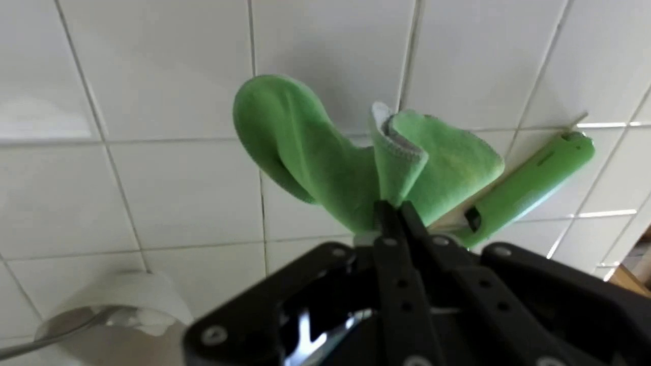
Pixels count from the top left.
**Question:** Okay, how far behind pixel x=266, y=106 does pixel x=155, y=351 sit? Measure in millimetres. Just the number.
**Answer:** 177

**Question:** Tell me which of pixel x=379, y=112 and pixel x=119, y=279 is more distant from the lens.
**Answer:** pixel x=119, y=279

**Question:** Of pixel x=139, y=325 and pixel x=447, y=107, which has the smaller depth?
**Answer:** pixel x=447, y=107

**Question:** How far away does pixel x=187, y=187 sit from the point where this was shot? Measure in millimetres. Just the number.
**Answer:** 305

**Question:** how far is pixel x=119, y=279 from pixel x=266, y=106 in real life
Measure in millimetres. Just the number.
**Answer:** 243

